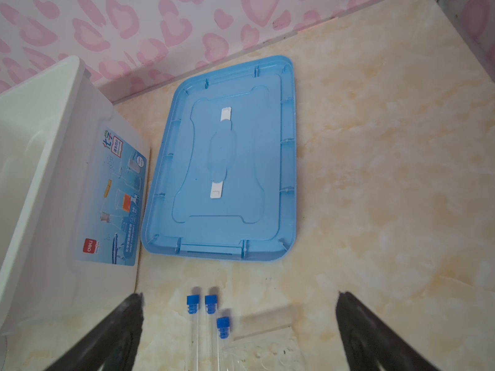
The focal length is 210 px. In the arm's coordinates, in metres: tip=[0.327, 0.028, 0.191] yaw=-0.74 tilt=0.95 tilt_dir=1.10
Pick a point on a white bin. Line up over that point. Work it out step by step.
White bin: pixel (51, 155)
Where the gripper would land: (289, 294)
Error right in the picture ≈ -0.211 m
Error up in the picture ≈ 0.128 m
Picture right, in the arm's axes = (cos(yaw), sin(yaw)) = (cos(-0.74), sin(-0.74)) = (0.738, -0.674)
Picture up, in the arm's axes = (-sin(yaw), cos(yaw)) = (0.674, 0.738)
Move = error right × picture right + error up × picture up = -0.211 × (0.738, -0.674) + 0.128 × (0.674, 0.738) = (-0.069, 0.237) m
New position = tip + move = (0.327, 0.028) + (-0.069, 0.237) = (0.258, 0.265) m
Distance to move = √((-0.069)² + 0.237²) = 0.247 m
Lined up before moving (within 0.02 m)? 0.247 ≥ 0.02, so no
